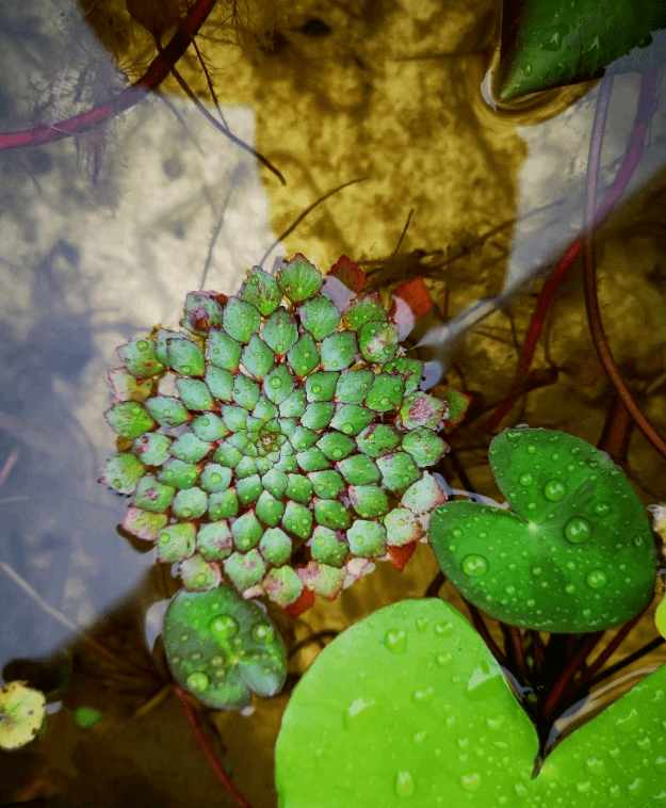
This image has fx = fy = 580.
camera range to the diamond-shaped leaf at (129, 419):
20.7 cm
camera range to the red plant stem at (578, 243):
22.9 cm
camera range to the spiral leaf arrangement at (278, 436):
20.1 cm
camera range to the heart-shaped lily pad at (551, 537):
19.1 cm
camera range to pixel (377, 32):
23.0 cm
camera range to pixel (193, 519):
20.9 cm
